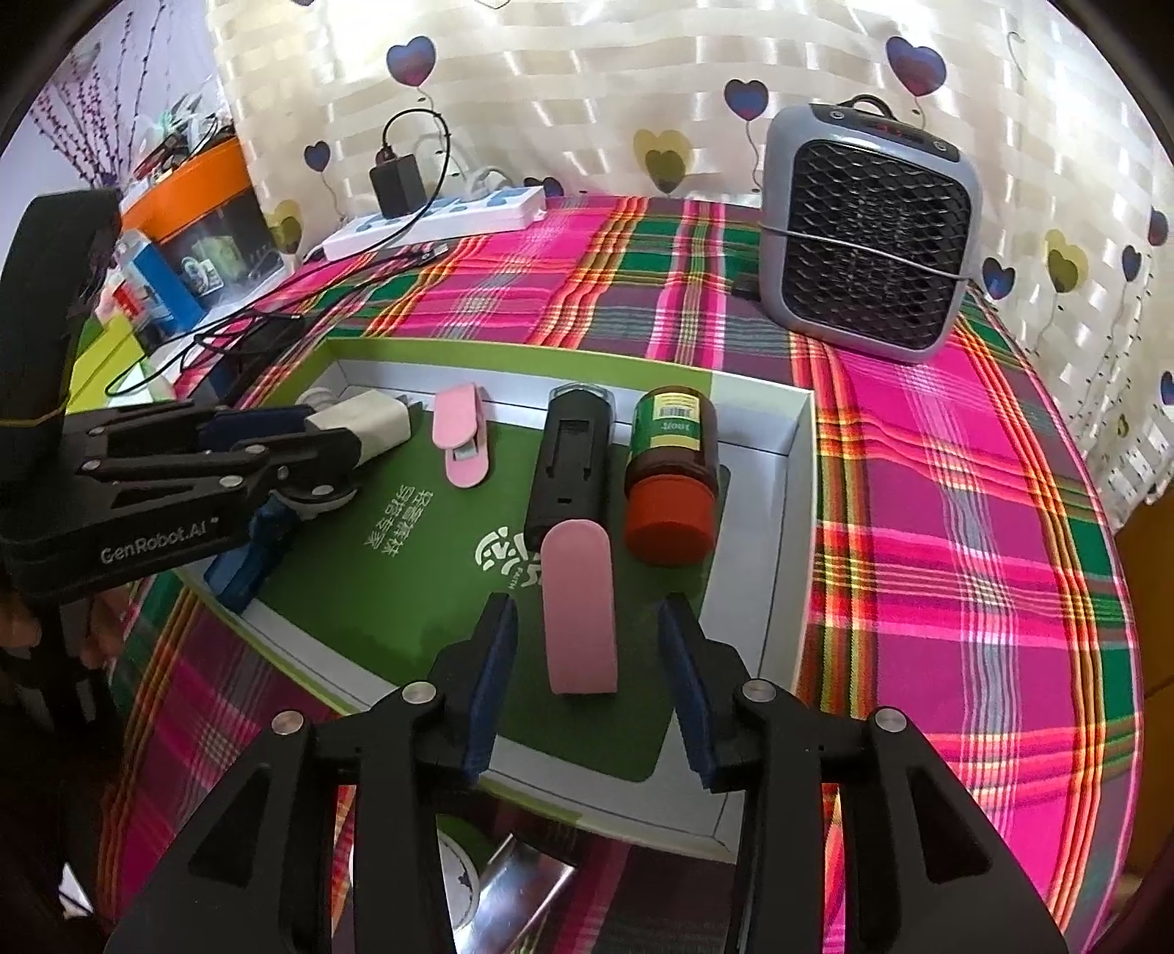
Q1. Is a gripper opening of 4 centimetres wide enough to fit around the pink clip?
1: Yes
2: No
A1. 1: Yes

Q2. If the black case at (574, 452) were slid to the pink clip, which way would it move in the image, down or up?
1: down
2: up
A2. 1: down

